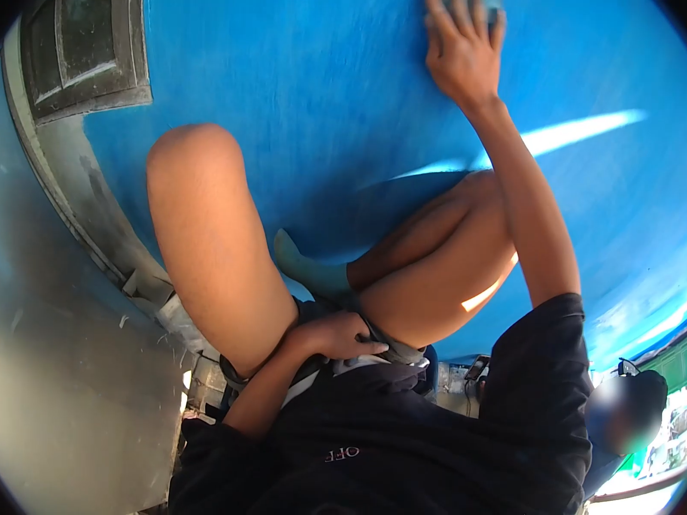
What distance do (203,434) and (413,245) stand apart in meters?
0.440

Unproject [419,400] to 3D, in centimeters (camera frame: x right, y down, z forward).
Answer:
(13.2, 24.6, 39.3)

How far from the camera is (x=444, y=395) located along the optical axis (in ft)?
3.097

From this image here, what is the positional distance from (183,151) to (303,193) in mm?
311

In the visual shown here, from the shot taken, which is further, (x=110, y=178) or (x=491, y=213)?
(x=110, y=178)

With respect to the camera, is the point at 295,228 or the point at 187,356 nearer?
the point at 295,228

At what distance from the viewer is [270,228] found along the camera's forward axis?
0.559 metres

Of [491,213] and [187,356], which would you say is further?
[187,356]

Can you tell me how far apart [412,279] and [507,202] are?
0.185m

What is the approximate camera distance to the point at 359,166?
408mm

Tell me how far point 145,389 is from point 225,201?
791mm

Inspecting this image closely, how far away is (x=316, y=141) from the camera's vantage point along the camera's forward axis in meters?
0.385

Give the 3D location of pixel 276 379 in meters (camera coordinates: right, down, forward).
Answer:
(-0.094, 0.170, 0.332)

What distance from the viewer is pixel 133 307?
528 mm

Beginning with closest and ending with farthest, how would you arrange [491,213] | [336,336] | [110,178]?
[491,213]
[336,336]
[110,178]

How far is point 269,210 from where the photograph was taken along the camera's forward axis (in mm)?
524

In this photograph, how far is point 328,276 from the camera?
540mm

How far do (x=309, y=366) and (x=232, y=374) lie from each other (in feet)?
0.474

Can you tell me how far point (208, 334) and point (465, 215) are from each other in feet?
1.206

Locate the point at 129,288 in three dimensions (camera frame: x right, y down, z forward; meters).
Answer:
(-1.016, 0.144, 0.940)

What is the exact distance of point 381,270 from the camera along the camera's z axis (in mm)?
451

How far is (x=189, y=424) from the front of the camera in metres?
0.313

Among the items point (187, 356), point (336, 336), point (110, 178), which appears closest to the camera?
point (336, 336)
